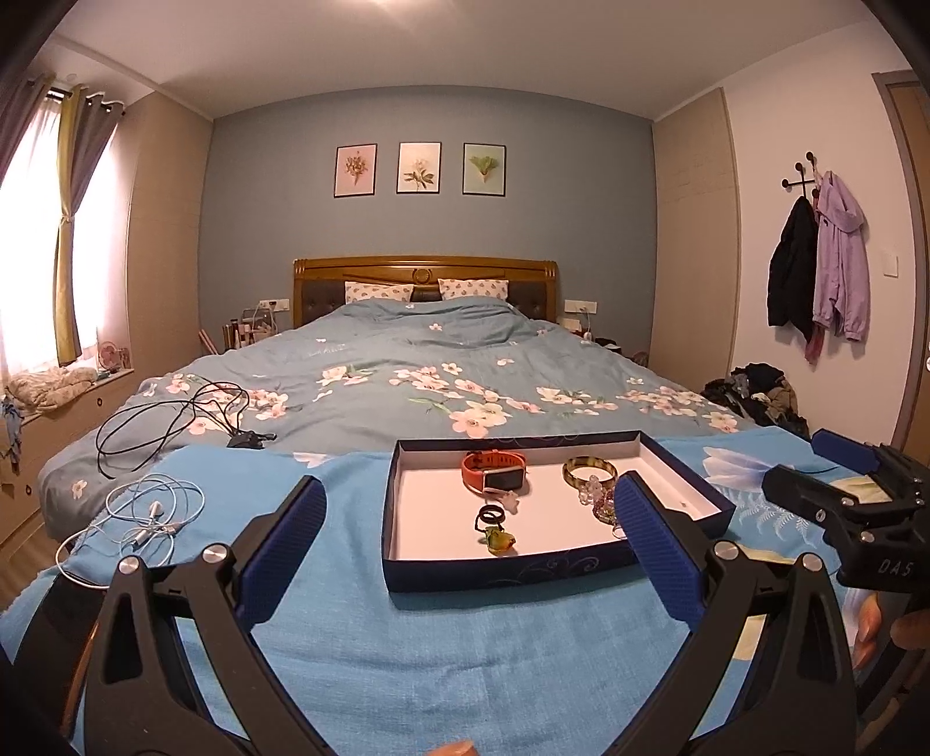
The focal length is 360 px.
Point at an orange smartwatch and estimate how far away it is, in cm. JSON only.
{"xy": [499, 473], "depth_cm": 33.0}
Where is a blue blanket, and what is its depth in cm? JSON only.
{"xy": [550, 667], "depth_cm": 15.0}
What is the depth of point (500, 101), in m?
2.05
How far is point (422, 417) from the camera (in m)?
0.62
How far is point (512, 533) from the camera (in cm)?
27.9
